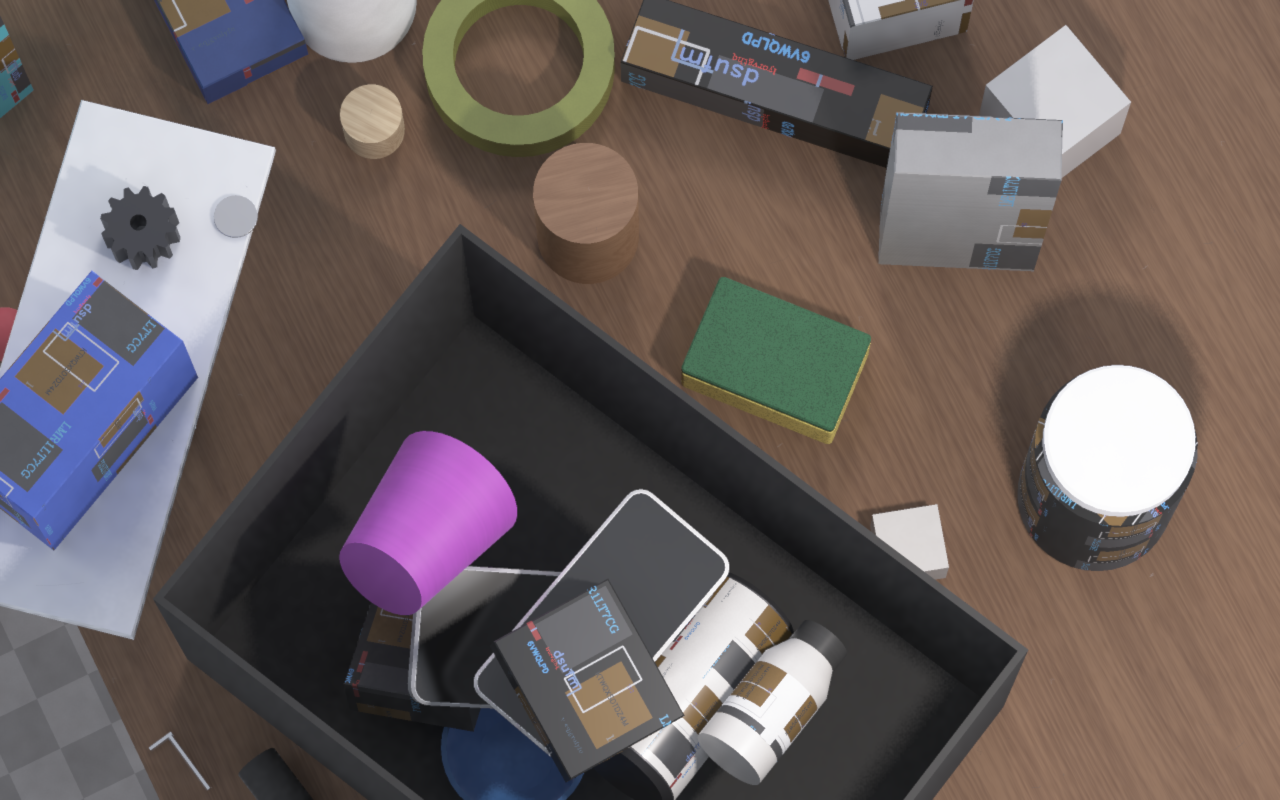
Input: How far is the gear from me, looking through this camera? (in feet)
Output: 7.7
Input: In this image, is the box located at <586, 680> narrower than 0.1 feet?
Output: nope
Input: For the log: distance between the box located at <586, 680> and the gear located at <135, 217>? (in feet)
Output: 1.2
